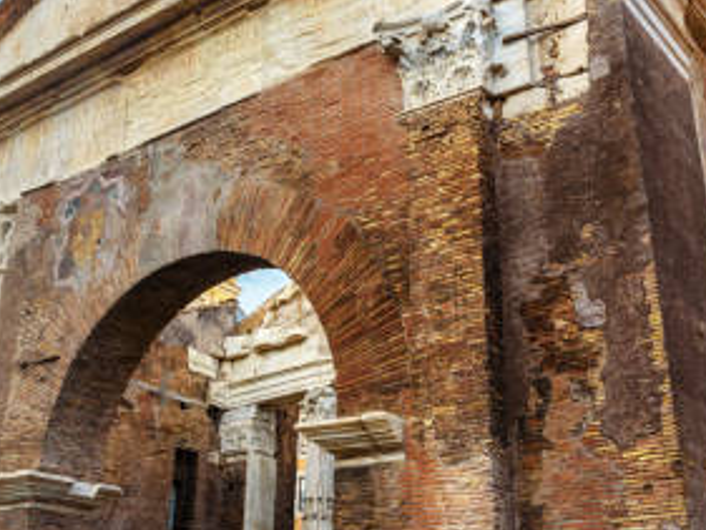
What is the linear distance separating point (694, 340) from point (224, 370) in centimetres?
1206

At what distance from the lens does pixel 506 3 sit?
7.16 m

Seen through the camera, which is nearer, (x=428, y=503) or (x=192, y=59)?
(x=428, y=503)

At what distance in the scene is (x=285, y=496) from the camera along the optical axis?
17.1m

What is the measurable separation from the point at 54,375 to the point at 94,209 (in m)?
1.56

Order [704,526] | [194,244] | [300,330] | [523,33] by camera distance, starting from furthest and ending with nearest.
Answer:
1. [300,330]
2. [194,244]
3. [523,33]
4. [704,526]

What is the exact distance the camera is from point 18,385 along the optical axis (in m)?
9.33

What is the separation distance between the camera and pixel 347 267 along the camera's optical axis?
713 cm

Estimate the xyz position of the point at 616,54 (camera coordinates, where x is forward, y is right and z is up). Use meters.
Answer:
(6.65, 1.71, 1.38)

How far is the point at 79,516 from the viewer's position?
8981mm

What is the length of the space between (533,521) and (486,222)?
5.95ft

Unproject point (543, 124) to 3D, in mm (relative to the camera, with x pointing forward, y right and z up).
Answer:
(6760, 1258, 933)

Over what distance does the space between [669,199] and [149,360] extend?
11.4 metres

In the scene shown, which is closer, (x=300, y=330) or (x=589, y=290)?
(x=589, y=290)

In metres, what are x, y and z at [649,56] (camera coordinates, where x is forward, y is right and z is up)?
(7.23, 2.09, 1.48)

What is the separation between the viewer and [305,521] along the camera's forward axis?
14.1 metres

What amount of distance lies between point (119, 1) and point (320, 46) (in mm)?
3062

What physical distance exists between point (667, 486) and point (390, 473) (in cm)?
162

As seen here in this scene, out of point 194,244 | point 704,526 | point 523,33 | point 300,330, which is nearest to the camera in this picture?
point 704,526

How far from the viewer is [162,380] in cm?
1678

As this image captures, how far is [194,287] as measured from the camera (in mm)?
8994

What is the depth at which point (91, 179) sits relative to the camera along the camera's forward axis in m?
9.61
